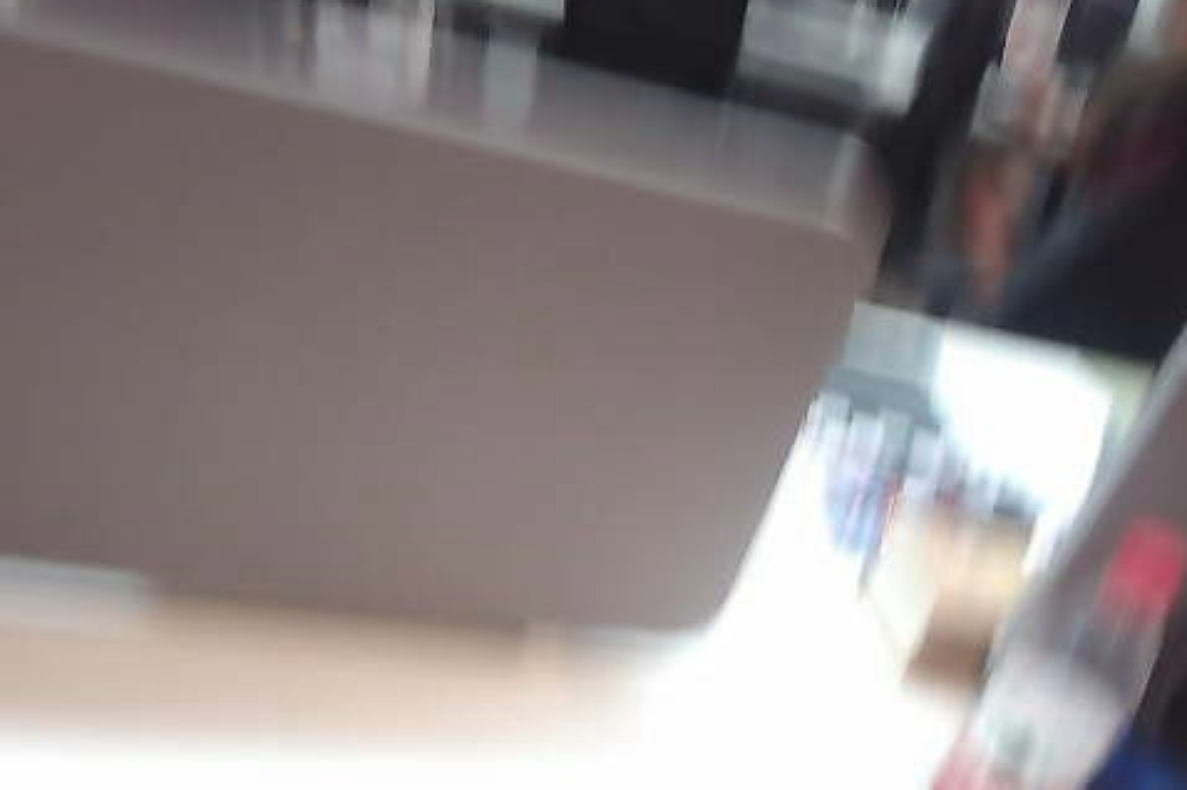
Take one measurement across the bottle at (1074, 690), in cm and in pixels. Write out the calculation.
True size ≈ 7.2 cm
Edges: (1007, 648), (1127, 723)
Size in the image = √((1127 − 1007)² + (723 − 648)²) = 142 px
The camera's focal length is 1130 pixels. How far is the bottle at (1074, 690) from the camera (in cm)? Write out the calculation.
Distance = focal length × true size / size in the image = 1130 × 7.2 / 142 = 57.3 cm
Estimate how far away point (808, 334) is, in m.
0.584
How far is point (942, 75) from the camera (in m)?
3.669
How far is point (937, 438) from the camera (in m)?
1.173
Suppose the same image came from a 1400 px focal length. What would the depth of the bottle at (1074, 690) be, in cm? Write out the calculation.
Distance = focal length × true size / size in the image = 1400 × 7.2 / 142 = 71.0 cm
